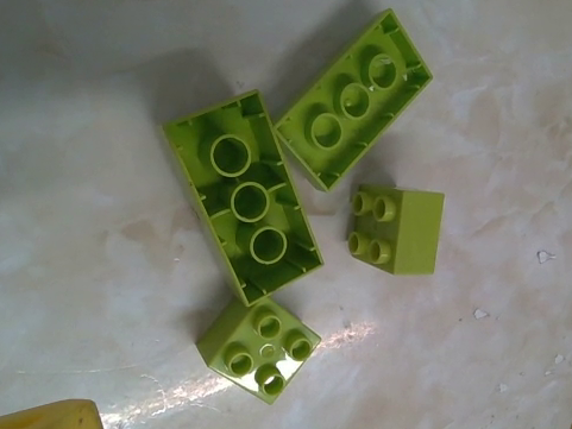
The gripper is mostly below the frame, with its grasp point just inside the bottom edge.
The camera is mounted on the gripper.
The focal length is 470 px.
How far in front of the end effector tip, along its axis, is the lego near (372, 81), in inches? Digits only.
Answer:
4.5
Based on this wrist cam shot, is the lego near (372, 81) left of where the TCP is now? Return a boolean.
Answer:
false
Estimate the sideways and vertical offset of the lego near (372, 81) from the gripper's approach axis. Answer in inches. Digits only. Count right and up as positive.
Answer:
0.5, 2.1
